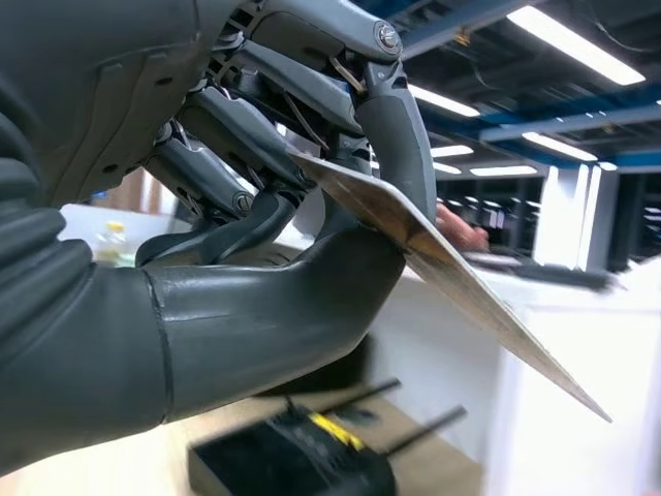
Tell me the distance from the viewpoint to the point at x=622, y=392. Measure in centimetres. 33.9 centimetres
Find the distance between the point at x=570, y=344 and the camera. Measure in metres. 0.305 metres
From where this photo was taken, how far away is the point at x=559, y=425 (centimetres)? 30.9 centimetres
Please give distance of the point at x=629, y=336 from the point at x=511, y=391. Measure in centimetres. 13.1 centimetres
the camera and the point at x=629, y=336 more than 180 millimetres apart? yep
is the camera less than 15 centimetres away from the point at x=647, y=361 nope
